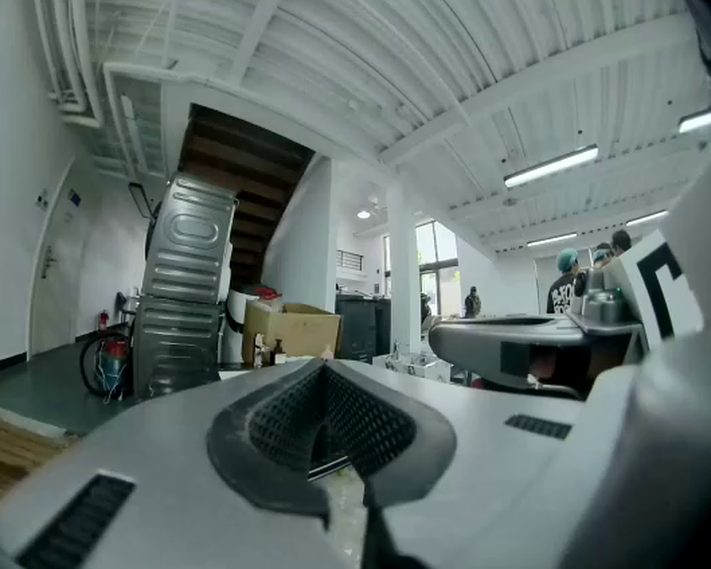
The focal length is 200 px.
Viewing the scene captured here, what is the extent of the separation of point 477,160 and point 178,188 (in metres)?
3.116

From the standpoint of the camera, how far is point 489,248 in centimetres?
490.4

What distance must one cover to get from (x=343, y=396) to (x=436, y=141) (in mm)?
2260

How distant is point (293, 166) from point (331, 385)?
2403 mm

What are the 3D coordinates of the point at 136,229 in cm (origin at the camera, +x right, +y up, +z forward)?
(-338.9, 78.3, 201.6)

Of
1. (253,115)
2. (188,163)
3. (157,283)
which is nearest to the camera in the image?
(157,283)

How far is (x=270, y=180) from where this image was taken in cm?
195.5

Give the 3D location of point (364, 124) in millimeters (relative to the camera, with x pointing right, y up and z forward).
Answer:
(143, 1593, 1694)

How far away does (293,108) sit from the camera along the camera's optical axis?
1266mm

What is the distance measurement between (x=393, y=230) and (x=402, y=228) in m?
0.130

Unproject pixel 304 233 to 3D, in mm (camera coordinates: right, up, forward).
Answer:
(-548, 553, 2101)

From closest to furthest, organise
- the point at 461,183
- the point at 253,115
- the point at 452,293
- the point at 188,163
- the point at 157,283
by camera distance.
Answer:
1. the point at 157,283
2. the point at 253,115
3. the point at 188,163
4. the point at 461,183
5. the point at 452,293

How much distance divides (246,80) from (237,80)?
3.96 inches

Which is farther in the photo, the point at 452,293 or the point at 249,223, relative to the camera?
the point at 452,293

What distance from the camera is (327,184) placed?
1866mm

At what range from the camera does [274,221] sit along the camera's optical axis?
7.576 feet

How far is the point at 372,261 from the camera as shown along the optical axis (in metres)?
5.036

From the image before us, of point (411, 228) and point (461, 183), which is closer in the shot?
point (411, 228)

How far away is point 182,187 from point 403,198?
2.171 m

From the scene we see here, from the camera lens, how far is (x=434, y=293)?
530.6 cm

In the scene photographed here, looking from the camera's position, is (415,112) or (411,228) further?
(411,228)

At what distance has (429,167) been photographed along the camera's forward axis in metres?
2.350

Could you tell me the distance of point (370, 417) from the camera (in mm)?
77
